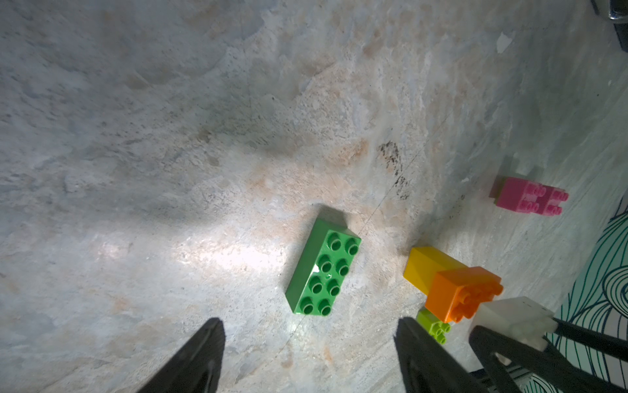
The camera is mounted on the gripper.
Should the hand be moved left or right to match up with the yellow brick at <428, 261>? right
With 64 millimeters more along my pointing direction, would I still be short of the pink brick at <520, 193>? yep
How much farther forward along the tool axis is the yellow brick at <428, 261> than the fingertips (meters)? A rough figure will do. around 0.10 meters
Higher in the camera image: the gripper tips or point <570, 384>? the gripper tips
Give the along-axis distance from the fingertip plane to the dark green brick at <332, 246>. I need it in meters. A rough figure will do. around 0.06 meters
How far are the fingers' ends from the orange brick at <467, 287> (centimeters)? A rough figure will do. around 14 centimeters
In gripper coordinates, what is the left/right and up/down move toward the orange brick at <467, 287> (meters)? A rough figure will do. 0.12 meters to the right / 0.04 meters down
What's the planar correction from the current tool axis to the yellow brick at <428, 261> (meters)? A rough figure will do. 0.11 meters to the right / 0.05 meters down
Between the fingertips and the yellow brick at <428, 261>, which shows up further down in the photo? the fingertips
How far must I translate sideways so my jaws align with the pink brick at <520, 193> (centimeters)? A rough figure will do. 22 centimeters to the right
